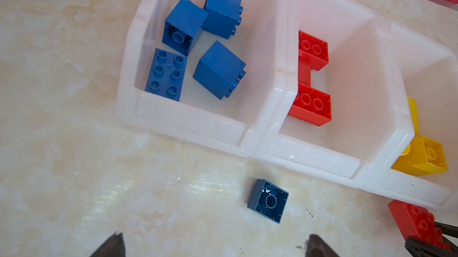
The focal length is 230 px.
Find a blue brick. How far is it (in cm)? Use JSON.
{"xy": [168, 65], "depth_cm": 22.7}
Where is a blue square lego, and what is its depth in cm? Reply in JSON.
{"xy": [186, 18], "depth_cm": 23.9}
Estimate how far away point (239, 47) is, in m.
0.285
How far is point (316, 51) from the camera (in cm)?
29.2
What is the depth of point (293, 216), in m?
0.265
